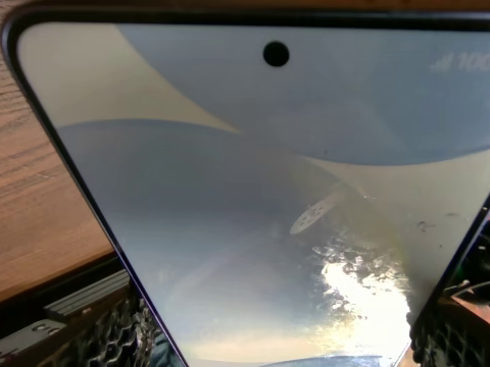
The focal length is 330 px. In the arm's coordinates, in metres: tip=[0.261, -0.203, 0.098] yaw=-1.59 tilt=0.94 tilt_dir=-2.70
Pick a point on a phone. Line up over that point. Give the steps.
Phone: pixel (294, 144)
Going straight down, the gripper lands at: (286, 301)
Error right in the picture: about 0.016 m
Error up in the picture: about 0.046 m
Picture right, in the arm's axes = (cos(yaw), sin(yaw)) = (cos(-1.59), sin(-1.59)) = (-0.019, -1.000)
Picture up, in the arm's axes = (-sin(yaw), cos(yaw)) = (1.000, -0.019)
Move = error right * picture right + error up * picture up = 0.016 * (-0.019, -1.000) + 0.046 * (1.000, -0.019) = (0.046, -0.017) m
Target = tip + move = (0.261, -0.203) + (0.046, -0.017) = (0.307, -0.220) m
Length of the move = sqrt(0.046^2 + (-0.017)^2) = 0.049 m
Lined up already (within 0.02 m)? 0.049 >= 0.02, so no
